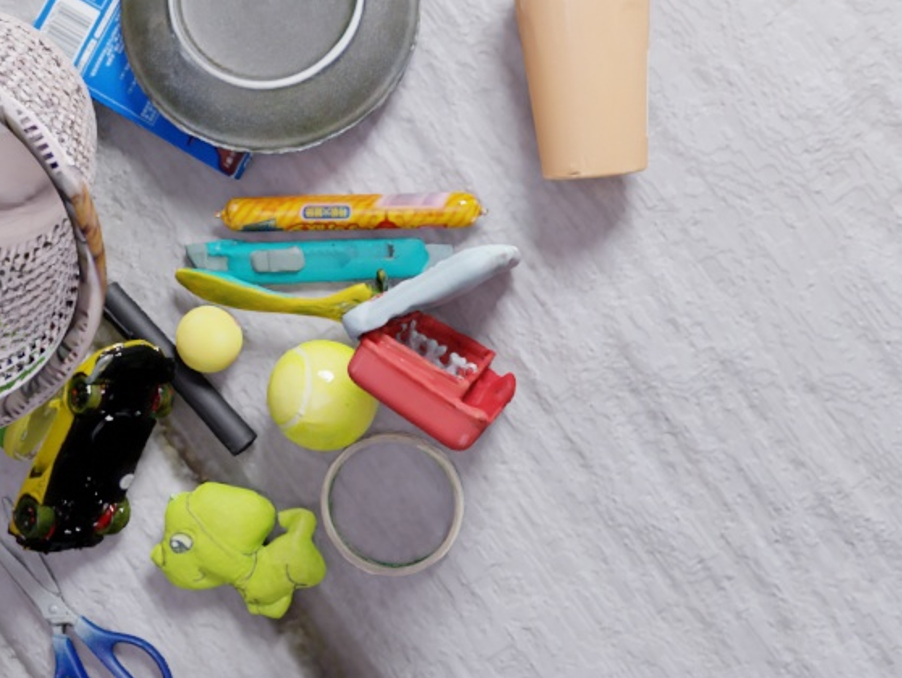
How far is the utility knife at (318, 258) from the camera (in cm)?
89.4
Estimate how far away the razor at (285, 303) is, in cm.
88.6
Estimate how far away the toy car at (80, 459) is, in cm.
89.4
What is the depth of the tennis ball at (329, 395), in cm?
87.1
